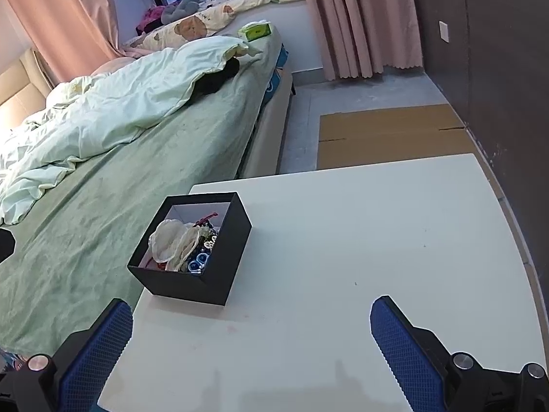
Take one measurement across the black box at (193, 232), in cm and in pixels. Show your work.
True span ~ 13.3 cm
Opposite edges: (172, 297), (207, 194)
Span in the image = sqrt((207 - 172)**2 + (297 - 194)**2) = 109 px
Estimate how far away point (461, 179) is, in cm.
31.1
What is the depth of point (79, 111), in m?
1.104
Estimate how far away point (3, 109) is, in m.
1.599
